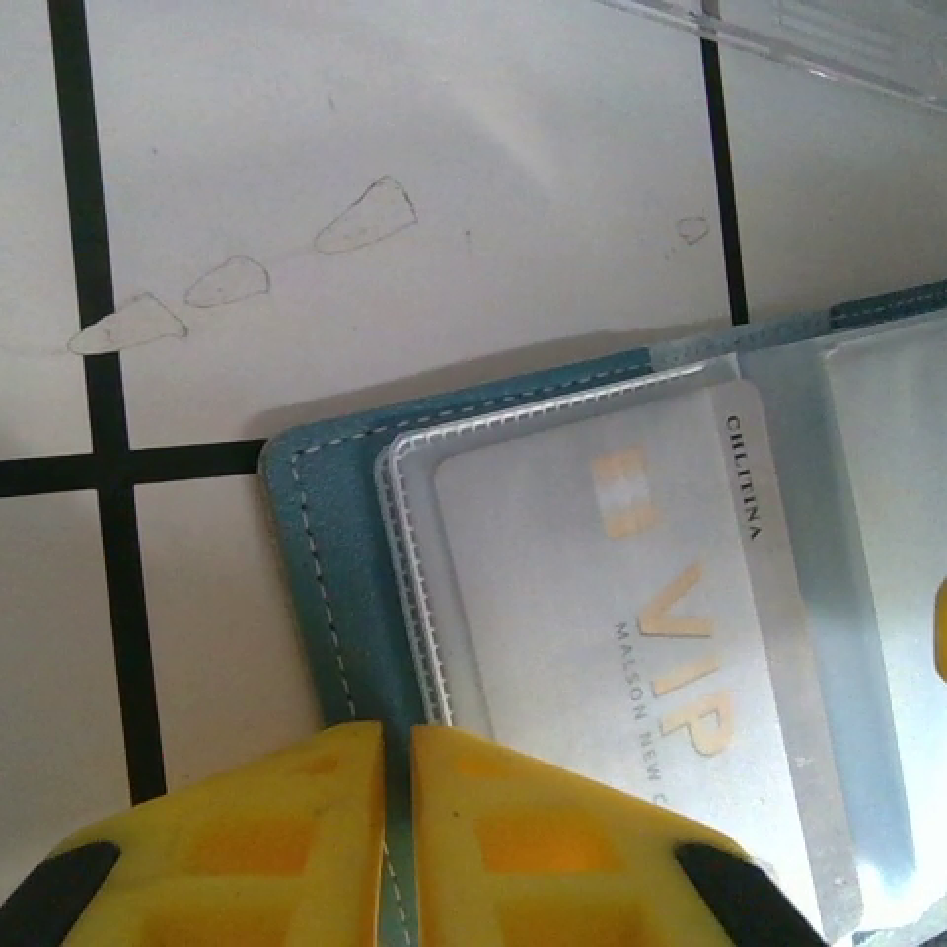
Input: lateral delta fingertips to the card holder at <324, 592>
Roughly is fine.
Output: Left 8mm.
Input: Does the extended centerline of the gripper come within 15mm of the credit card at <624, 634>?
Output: No.
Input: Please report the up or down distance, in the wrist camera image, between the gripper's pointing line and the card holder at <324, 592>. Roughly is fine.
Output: Up 19mm.
